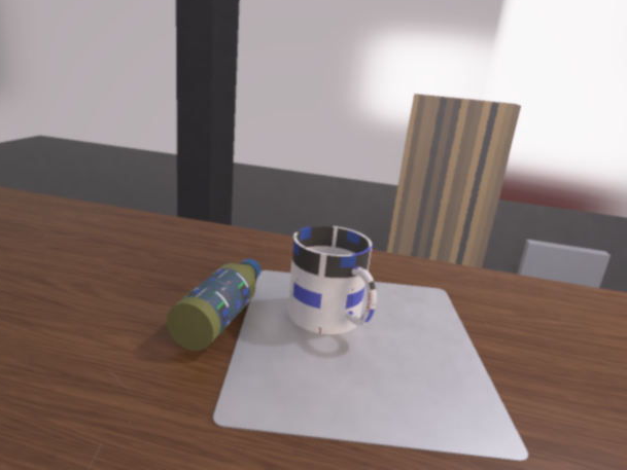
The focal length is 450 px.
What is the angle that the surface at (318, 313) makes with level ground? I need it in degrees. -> 89°.
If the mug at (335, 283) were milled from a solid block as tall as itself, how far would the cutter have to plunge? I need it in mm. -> 97 millimeters.
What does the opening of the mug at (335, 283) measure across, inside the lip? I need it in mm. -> 88 millimeters.
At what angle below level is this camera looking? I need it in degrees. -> 21°.
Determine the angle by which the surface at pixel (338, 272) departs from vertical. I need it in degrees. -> 0°.
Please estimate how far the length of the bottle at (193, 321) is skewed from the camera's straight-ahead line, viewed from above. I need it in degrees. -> 15°.
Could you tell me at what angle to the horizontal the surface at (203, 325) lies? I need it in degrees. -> 90°.
